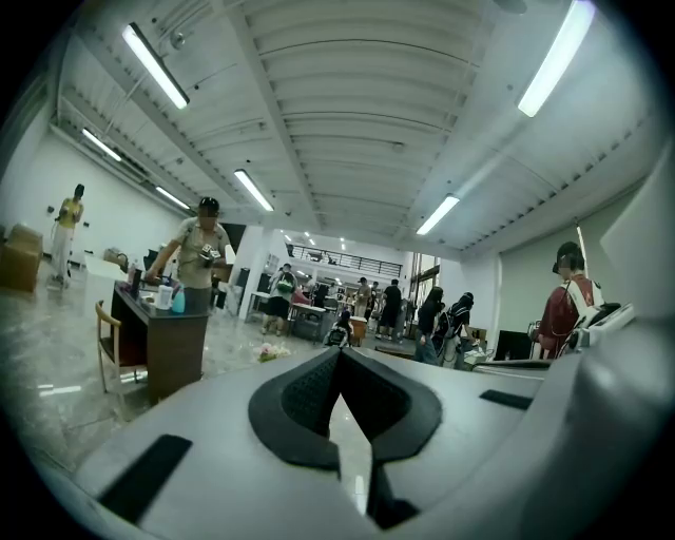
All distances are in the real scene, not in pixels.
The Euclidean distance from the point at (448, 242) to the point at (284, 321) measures 4.23 metres.
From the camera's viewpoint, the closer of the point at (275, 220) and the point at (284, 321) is the point at (284, 321).
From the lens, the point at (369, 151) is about 1.67 metres away.
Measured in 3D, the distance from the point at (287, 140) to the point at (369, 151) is 1.02 metres.
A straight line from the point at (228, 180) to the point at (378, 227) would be 3.42 metres long.
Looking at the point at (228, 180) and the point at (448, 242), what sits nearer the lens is the point at (228, 180).
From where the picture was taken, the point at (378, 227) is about 3.56 metres away.
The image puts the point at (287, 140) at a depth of 1.59 metres.
